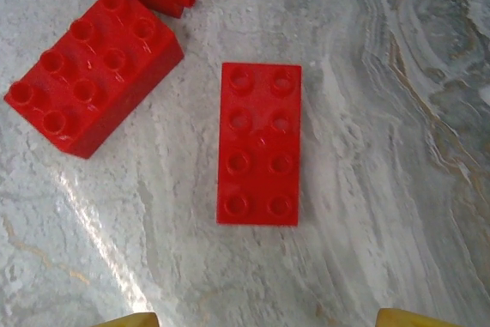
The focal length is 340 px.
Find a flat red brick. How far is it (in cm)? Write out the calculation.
Location: (259, 156)
Opposite edges: (257, 225), (262, 64)
Size in pixels = sqrt((262 - 257)**2 + (225 - 64)**2) = 161 px
Physical size ~ 6.3 cm
Depth = focal length * physical size / size in pixels = 340 * 6.3 / 161 = 13.3 cm
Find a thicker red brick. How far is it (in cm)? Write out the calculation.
Location: (93, 73)
Opposite edges: (41, 131), (152, 13)
Size in pixels = sqrt((152 - 41)**2 + (131 - 13)**2) = 162 px
Physical size ~ 6.2 cm
Depth = focal length * physical size / size in pixels = 340 * 6.2 / 162 = 13.0 cm
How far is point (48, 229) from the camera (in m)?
0.144
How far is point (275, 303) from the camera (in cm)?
14.7
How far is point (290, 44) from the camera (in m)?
0.150
